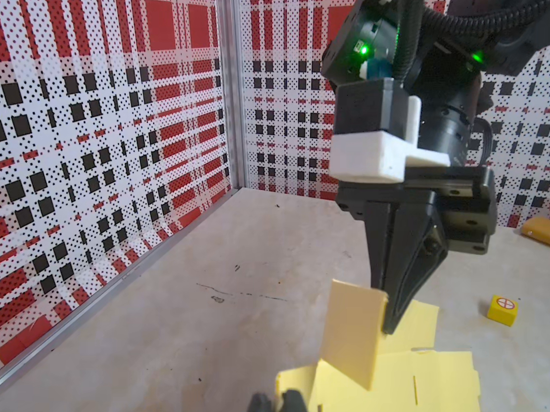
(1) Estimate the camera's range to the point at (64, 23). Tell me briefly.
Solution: Roughly 433 millimetres.
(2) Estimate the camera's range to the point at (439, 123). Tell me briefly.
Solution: Roughly 243 millimetres.
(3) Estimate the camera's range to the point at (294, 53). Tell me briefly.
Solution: Roughly 742 millimetres.
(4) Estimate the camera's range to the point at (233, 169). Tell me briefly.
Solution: Roughly 869 millimetres.
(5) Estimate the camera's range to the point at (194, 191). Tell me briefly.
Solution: Roughly 747 millimetres.
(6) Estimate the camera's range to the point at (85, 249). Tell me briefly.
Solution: Roughly 519 millimetres.
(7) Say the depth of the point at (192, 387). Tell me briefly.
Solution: Estimated at 354 millimetres.
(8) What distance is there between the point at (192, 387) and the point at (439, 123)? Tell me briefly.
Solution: 339 millimetres or so.
